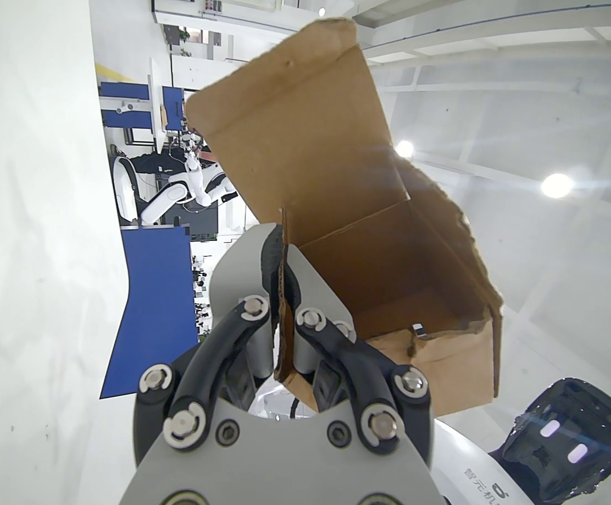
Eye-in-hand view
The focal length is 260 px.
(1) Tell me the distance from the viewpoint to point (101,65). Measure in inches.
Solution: approximately 89.1 in
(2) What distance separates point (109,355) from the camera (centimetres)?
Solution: approximately 36.3 cm
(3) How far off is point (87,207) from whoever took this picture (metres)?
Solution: approximately 0.317 m
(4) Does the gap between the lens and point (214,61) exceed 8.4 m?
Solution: nope
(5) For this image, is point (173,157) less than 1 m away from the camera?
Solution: nope
